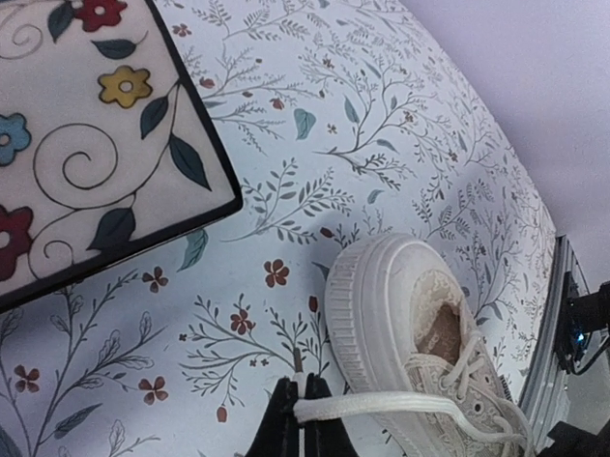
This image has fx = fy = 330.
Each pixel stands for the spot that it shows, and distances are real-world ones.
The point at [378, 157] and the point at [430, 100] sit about 17.7 cm from each other.
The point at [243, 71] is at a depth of 23.2 cm.
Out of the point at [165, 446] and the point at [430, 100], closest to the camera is the point at [165, 446].
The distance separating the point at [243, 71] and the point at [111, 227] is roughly 16.1 cm.
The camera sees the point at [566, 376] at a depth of 35.8 cm.
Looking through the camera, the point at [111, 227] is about 13.4 cm away.
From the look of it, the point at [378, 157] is 27.5 cm from the camera.
